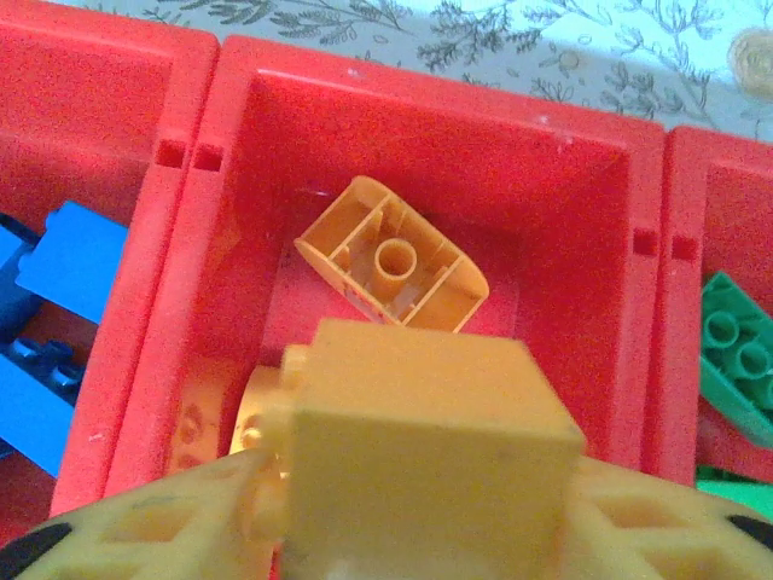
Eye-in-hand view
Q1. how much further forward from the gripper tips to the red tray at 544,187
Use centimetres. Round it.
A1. 8 cm

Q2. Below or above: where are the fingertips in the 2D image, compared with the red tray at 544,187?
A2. below

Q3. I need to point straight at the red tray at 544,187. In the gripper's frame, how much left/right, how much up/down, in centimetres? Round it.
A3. 5 cm to the right and 4 cm up

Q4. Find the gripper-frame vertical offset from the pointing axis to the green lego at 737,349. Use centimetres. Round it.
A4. 2 cm down

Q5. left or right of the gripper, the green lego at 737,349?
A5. right

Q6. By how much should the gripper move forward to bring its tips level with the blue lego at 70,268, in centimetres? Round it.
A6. 7 cm

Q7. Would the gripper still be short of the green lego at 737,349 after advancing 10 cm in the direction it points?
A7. no

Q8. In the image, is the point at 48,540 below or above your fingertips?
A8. below

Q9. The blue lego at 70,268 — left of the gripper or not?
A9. yes

